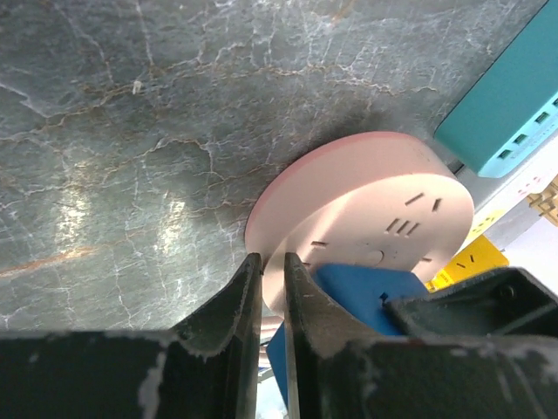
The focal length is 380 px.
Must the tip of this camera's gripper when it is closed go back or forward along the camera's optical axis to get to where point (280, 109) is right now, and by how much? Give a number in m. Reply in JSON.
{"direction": "back", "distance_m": 0.024}

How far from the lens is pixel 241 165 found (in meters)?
0.136

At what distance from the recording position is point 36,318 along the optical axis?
0.141 meters

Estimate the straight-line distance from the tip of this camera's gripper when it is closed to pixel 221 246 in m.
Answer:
0.033

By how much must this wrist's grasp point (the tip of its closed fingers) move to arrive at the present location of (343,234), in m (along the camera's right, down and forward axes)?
(0.029, -0.009, -0.001)

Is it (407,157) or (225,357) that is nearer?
(225,357)

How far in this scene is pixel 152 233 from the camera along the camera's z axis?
5.46 inches

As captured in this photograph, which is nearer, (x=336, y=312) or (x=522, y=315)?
(x=336, y=312)

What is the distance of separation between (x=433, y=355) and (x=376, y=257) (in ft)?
0.454

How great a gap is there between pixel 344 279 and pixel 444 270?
21.3cm

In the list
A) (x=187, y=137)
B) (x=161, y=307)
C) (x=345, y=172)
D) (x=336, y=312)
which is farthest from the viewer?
(x=161, y=307)

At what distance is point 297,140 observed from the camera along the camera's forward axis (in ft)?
0.467

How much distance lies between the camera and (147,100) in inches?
3.83

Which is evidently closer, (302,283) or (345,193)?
(302,283)

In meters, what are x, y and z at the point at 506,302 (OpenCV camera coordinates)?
(0.102, 0.042, 0.170)

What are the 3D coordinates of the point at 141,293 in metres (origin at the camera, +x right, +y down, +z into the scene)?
(-0.061, 0.037, 0.167)

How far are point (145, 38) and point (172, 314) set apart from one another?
5.87 inches

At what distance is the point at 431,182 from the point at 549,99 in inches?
2.77

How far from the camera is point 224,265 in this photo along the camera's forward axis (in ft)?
0.616

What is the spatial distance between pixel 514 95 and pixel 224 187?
0.137 m

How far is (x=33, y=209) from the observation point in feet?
0.341

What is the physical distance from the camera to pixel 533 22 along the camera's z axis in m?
0.164

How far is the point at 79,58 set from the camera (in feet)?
0.266

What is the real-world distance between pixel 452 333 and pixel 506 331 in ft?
0.097

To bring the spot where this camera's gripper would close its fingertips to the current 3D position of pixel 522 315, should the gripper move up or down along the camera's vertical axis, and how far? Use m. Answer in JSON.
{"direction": "down", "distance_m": 0.027}

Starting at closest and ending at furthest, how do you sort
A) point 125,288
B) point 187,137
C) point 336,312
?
1. point 336,312
2. point 187,137
3. point 125,288

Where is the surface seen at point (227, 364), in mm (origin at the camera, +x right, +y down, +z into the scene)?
(-6, 18, 44)
